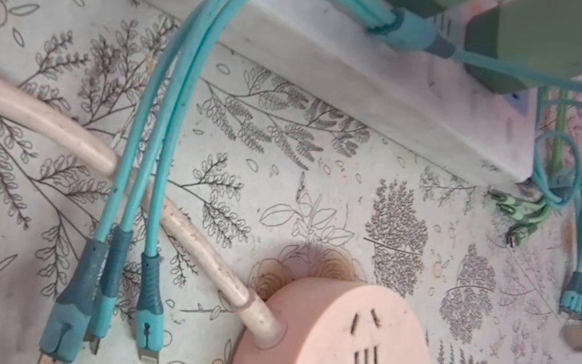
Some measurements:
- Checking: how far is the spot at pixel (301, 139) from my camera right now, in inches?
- The depth is 8.1 inches.
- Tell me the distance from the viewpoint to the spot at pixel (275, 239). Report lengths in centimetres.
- About 18.8 centimetres.
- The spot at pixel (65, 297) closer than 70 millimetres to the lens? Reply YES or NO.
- NO
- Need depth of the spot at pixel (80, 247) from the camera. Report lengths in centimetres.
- Somewhere near 12.0 centimetres.
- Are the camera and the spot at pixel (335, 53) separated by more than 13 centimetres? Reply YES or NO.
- YES
